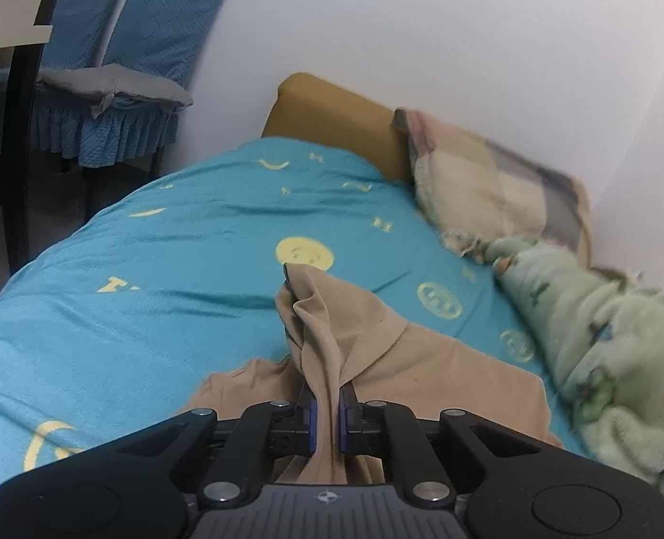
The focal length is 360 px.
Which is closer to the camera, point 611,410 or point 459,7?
point 611,410

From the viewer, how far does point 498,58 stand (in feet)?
2.793

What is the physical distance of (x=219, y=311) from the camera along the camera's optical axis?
0.273 metres

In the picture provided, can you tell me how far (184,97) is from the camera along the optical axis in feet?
2.887

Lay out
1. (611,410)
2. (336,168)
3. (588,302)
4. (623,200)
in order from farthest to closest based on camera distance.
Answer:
1. (623,200)
2. (336,168)
3. (588,302)
4. (611,410)

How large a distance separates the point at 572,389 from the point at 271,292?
412 mm

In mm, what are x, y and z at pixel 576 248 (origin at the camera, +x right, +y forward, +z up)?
(709, 854, 74)

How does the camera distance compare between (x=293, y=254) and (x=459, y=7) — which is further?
(x=459, y=7)

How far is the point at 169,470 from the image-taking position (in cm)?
5.8

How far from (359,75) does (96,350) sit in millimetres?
996

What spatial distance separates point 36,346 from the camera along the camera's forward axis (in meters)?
0.174

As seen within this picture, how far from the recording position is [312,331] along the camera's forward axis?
0.145 m

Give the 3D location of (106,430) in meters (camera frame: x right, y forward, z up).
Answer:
(-0.129, 0.157, -0.089)

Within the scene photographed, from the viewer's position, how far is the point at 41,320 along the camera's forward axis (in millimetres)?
193

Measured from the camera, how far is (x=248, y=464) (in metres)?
0.064

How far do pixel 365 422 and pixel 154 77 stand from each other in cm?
107.6

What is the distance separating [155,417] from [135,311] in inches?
3.62

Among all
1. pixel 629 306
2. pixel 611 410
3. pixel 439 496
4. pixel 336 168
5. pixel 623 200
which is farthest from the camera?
pixel 623 200

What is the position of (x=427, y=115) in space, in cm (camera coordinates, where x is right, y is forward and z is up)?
(24.5, 83.5, 40.2)

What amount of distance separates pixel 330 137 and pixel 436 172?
300 millimetres

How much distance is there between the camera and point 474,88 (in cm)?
90.8

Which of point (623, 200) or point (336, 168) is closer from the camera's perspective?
point (336, 168)

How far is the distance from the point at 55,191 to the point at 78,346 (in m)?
1.132
